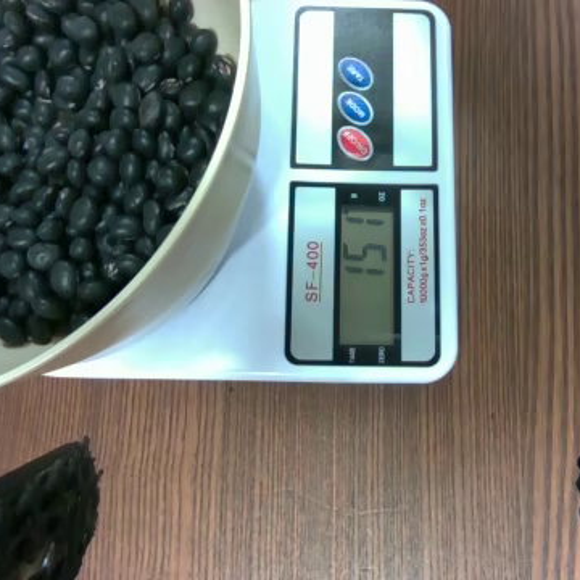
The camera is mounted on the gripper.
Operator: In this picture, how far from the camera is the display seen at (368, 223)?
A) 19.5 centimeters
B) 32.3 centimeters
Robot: A
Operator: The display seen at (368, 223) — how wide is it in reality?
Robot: 1.9 centimeters
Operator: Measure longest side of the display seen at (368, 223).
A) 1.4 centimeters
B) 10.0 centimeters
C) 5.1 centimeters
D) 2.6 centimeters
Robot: C
